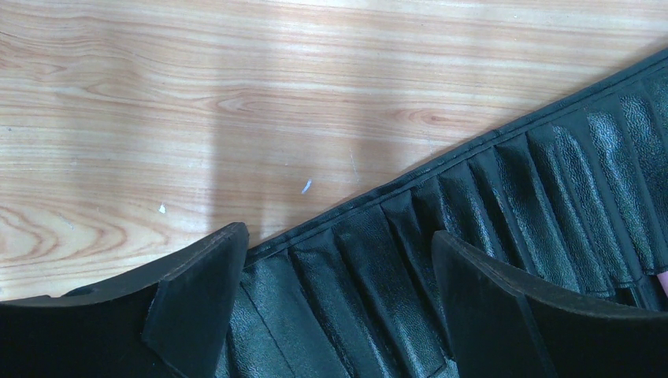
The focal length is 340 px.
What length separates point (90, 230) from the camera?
0.149 m

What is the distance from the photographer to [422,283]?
0.152 m

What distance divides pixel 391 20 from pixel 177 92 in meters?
0.096

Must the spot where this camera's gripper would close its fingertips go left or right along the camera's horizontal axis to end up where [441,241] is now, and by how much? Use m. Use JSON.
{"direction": "right", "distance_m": 0.040}

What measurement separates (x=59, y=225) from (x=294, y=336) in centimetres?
11.5

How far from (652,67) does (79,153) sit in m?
0.252

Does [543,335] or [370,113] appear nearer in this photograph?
[543,335]

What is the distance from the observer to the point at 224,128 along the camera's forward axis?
0.481 feet

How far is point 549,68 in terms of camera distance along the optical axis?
0.493 ft

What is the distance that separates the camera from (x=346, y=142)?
0.492 ft

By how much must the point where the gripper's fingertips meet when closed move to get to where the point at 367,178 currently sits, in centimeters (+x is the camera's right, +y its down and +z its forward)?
(1.3, -2.5, 0.3)

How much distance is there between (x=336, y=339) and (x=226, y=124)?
0.108 meters

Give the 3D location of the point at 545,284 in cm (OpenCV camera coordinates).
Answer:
(5.3, 2.4, 8.7)

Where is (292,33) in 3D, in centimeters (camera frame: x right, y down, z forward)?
(-2.0, -6.7, 14.3)

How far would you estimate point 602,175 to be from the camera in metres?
0.150

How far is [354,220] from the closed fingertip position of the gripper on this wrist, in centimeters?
1.0

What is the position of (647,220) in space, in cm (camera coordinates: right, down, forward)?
(14.1, 1.3, 15.4)

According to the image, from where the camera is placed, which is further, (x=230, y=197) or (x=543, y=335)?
(x=230, y=197)

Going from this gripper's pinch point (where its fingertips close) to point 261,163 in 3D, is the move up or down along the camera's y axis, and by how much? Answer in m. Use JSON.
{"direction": "up", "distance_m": 0.031}

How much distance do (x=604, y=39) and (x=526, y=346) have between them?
0.491 ft

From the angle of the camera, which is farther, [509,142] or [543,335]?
[509,142]

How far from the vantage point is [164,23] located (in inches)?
5.50

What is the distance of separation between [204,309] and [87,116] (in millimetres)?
103

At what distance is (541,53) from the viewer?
14.9cm

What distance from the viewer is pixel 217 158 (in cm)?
14.8
